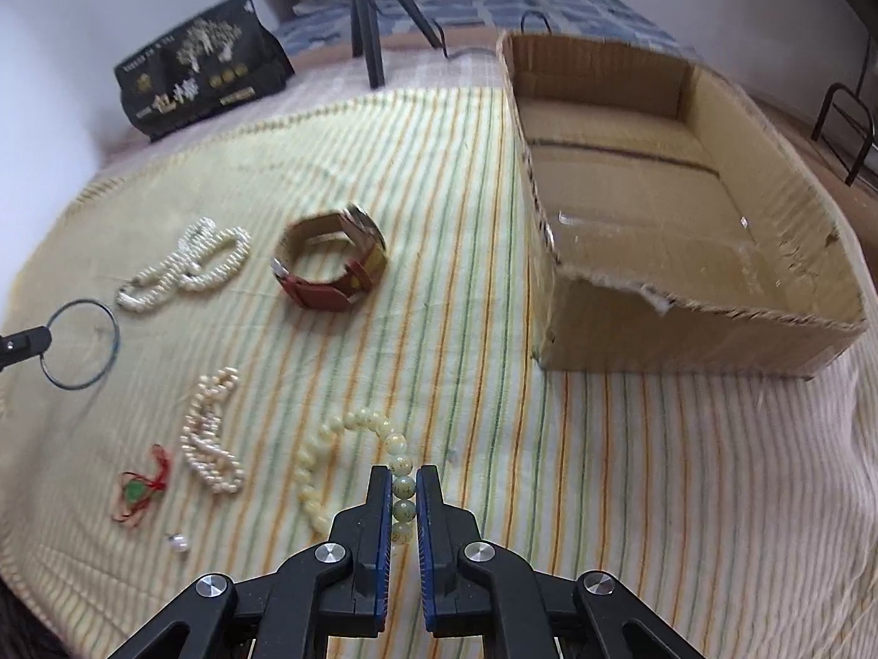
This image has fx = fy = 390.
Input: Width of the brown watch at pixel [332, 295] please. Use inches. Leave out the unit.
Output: 2.2
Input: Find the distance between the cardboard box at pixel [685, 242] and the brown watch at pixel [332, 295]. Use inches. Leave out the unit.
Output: 7.4
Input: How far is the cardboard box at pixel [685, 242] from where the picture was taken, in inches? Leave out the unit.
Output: 6.2
